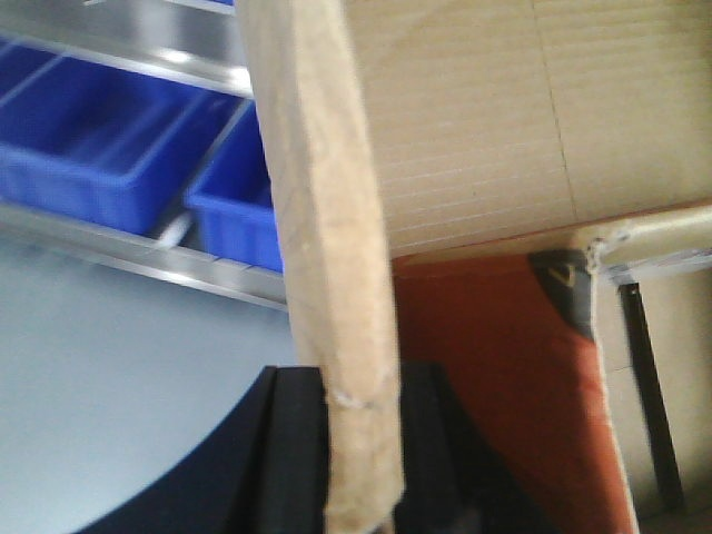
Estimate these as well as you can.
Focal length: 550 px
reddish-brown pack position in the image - column 490, row 379
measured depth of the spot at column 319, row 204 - 9.2 cm
